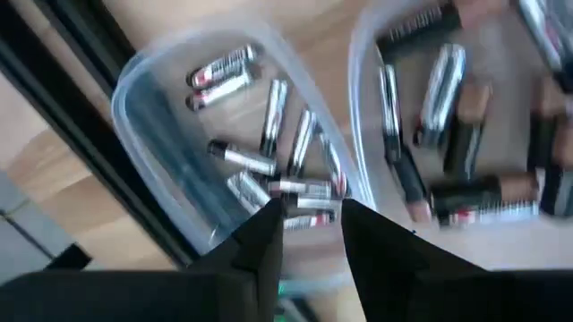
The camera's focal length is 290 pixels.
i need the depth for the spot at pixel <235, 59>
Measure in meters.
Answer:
About 0.145 meters
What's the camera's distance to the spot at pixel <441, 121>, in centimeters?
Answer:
About 13.4 centimeters
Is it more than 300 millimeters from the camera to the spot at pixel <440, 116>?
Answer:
No
